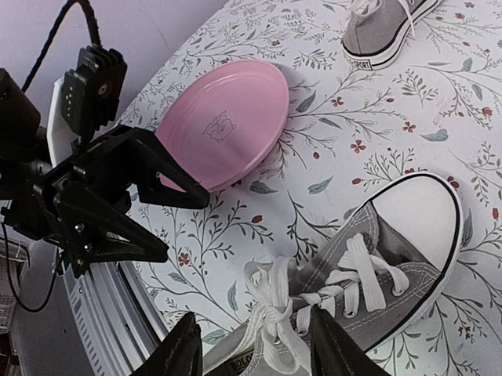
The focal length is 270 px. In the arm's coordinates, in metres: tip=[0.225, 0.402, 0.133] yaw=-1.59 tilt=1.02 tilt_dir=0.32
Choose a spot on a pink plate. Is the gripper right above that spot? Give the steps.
Pink plate: at (225, 121)
Going straight down, the gripper lands at: (303, 319)
Error right in the picture ≈ -0.097 m
Error up in the picture ≈ 0.229 m
Picture right, in the arm's axes = (cos(yaw), sin(yaw)) = (cos(-1.59), sin(-1.59)) = (-0.019, -1.000)
Picture up, in the arm's axes = (-sin(yaw), cos(yaw)) = (1.000, -0.019)
Move = error right · picture right + error up · picture up = -0.097 · (-0.019, -1.000) + 0.229 · (1.000, -0.019) = (0.231, 0.093) m
Goal = tip + move = (0.225, 0.402) + (0.231, 0.093) = (0.456, 0.495) m
Distance to move = √(0.231² + 0.093²) = 0.249 m
Lined up (within 0.02 m)? 0.249 ≥ 0.02, so no
